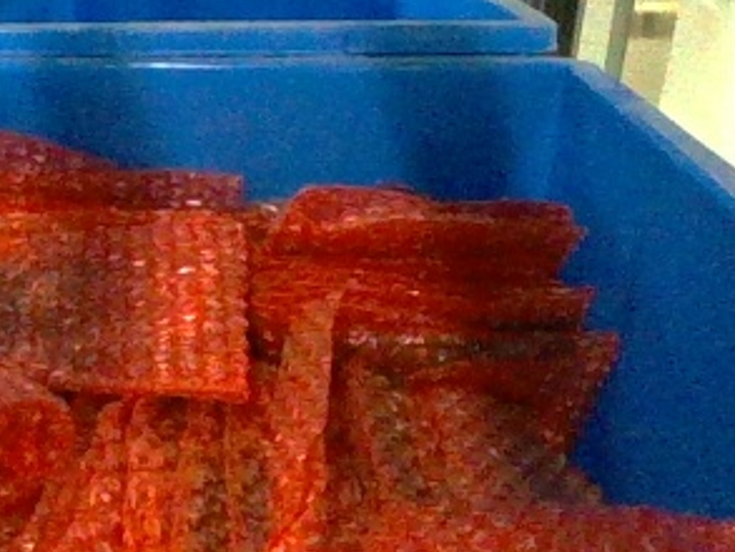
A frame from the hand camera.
what depth is the point at (342,503) at
Answer:
32.5 centimeters
hey which is further back, the point at (477,171) or the point at (319,387)
Answer:
the point at (477,171)
The point at (84,242) is how far from the camera?
Answer:
42.9 centimeters
depth of the point at (480,380)
Answer:
42.4 centimeters
What's the distance from my viewpoint to the point at (497,262)?
Answer:
45.1 centimeters
In this picture, how far from the camera is the point at (543,362)?
Answer:
43.0 centimeters
Tell me the distance between the point at (84,242) and the point at (477,171).
Answer:
21.6 centimeters
